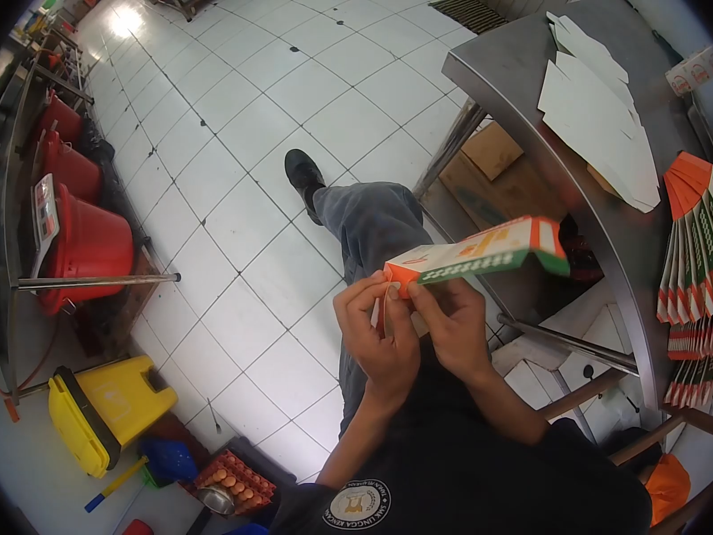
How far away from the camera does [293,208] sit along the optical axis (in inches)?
40.41

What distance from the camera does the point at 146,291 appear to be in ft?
2.924

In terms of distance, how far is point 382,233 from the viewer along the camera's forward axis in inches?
14.32

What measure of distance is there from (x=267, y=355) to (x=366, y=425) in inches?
33.16

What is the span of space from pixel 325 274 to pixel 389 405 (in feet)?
2.454

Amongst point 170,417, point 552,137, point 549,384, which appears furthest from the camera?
point 170,417

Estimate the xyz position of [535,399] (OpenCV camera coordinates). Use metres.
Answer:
(0.638, 0.474, 0.742)

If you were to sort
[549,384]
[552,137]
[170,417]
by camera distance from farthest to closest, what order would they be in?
[170,417], [549,384], [552,137]

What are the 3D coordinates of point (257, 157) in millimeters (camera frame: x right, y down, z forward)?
(-419, -462, 1037)

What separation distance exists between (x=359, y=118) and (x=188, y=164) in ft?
2.707

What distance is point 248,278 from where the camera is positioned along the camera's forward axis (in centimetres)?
103.3

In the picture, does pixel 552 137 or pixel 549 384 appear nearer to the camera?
pixel 552 137

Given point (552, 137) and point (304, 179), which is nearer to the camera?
point (552, 137)

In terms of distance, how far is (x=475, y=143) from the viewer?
0.626 metres

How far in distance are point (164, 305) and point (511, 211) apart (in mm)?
1437

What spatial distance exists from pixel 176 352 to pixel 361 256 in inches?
46.53

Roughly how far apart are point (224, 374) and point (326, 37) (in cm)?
172.0

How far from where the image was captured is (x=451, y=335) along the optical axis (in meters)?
0.250

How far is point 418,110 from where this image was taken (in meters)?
1.042

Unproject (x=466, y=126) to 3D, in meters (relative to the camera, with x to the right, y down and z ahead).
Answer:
(0.176, -0.227, 0.372)

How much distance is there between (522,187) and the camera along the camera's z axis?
626 millimetres

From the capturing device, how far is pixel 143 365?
1025 millimetres
